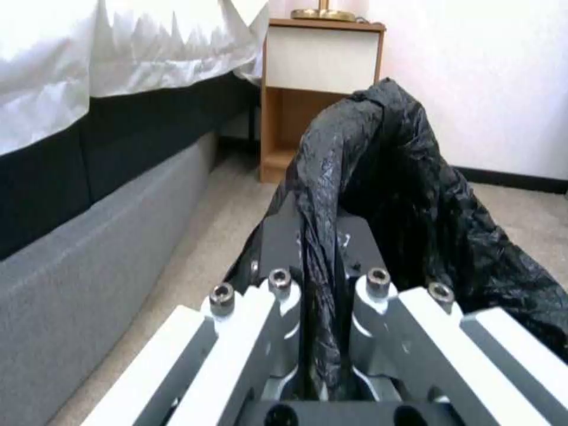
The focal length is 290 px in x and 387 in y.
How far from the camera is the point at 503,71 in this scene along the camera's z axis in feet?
3.708

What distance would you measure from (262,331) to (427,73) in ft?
4.427

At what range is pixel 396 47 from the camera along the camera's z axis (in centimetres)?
119.2

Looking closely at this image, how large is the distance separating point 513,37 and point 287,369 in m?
1.430

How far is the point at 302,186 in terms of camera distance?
0.422 feet

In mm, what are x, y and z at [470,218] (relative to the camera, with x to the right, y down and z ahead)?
(142, 3, 220)

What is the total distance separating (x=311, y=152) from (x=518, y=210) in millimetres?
1259

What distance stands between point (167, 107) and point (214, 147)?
615 millimetres

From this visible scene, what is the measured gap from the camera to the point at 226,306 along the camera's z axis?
0.281ft

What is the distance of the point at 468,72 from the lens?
3.801ft

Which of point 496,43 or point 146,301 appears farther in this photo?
point 496,43

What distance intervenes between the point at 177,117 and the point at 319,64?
517 millimetres

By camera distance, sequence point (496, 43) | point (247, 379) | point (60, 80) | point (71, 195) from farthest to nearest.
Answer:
point (496, 43) → point (71, 195) → point (60, 80) → point (247, 379)

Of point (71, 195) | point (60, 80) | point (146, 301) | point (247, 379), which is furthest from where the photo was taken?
point (146, 301)

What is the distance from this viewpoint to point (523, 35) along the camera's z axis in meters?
1.082

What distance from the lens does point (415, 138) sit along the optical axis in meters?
0.200

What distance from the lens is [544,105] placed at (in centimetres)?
113.2

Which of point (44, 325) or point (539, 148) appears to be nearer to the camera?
point (44, 325)

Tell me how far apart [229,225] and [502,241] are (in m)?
0.724

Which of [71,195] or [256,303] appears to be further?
[71,195]

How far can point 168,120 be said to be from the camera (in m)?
0.640

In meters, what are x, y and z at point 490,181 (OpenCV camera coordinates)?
(0.905, -0.103, 1.256)

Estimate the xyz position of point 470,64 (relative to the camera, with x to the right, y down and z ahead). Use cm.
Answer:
(74.8, -44.7, 115.0)
